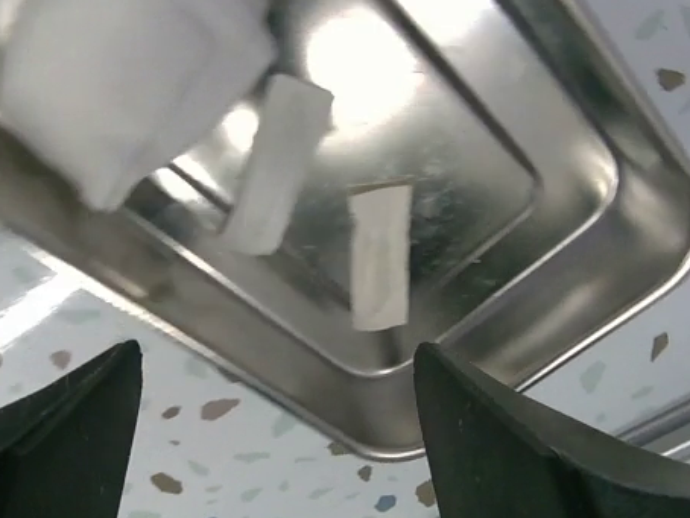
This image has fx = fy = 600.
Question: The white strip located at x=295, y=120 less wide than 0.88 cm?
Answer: No.

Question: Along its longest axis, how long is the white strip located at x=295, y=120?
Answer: Around 6.9 cm.

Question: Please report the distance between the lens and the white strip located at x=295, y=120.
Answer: Around 21.0 cm.

